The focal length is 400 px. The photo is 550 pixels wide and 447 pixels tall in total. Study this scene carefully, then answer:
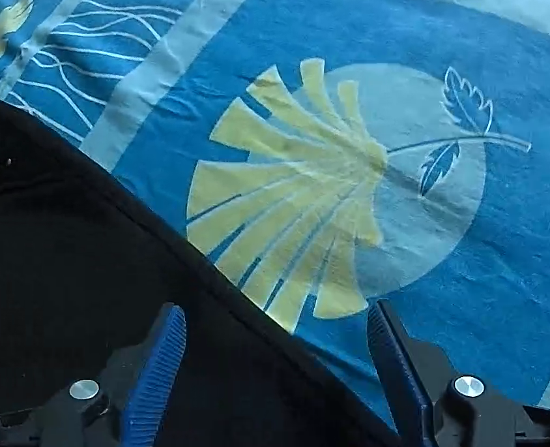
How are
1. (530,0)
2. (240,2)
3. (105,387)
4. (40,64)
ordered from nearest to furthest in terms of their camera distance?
(105,387) → (530,0) → (240,2) → (40,64)

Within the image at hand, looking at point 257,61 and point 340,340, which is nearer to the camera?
point 340,340

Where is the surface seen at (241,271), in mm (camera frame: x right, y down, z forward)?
(-14, 20, 161)

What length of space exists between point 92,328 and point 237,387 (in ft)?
0.224

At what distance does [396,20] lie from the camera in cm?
18.1

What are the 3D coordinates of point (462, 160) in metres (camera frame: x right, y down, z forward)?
(0.077, -0.025, 0.149)

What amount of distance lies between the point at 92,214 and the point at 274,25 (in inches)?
5.45

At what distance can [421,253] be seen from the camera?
144mm

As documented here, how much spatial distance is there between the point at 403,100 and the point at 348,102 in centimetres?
2.5

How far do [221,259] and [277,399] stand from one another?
0.205ft

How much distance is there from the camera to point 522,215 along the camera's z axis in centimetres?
13.5

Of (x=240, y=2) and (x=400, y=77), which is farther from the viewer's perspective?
(x=240, y=2)

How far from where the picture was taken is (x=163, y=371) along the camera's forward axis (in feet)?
0.305

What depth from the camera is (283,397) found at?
13.1cm

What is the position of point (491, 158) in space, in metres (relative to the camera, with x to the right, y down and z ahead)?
(0.089, -0.026, 0.146)

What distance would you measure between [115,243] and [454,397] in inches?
5.78

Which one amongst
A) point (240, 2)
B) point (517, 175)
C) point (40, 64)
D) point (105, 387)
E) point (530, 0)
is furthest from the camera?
point (40, 64)

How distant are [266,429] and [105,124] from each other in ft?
0.599

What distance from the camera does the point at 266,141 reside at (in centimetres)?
17.8

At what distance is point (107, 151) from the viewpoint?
0.674 feet

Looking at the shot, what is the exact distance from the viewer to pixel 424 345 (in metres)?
0.090

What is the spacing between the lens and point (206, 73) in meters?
0.202

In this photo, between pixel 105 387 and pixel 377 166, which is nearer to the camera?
pixel 105 387
